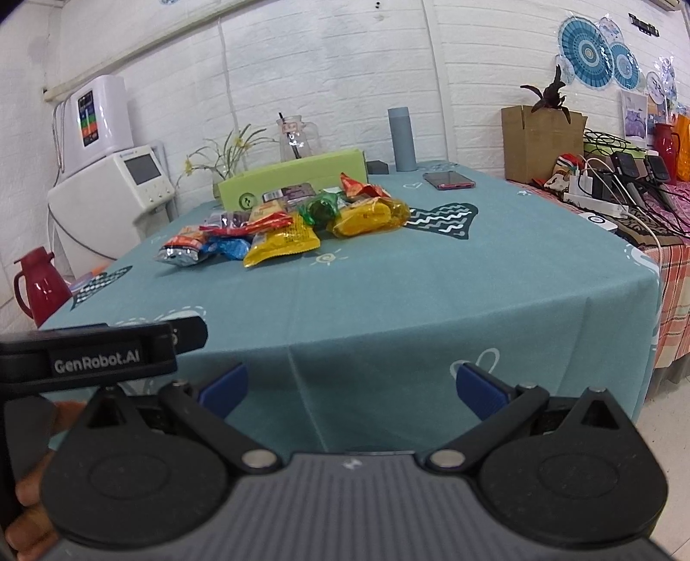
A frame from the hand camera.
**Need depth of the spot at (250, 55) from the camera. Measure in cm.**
80.8

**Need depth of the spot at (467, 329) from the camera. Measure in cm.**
22.7

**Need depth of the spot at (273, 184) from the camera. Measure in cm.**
56.0

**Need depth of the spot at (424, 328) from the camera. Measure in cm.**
22.7

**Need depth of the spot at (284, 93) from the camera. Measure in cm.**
88.2

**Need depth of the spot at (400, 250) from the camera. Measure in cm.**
35.1

